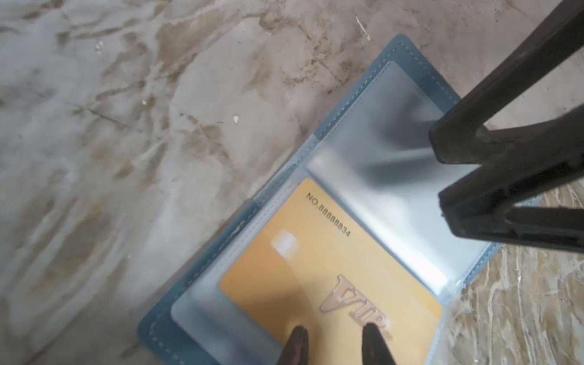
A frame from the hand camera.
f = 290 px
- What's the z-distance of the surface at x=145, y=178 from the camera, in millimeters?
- 123 millimeters
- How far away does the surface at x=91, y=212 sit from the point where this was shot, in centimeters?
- 11.4 centimeters
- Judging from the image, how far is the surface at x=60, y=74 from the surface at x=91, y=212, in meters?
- 0.053 meters
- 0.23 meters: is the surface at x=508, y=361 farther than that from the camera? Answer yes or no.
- no
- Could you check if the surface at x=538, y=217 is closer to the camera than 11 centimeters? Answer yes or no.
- yes
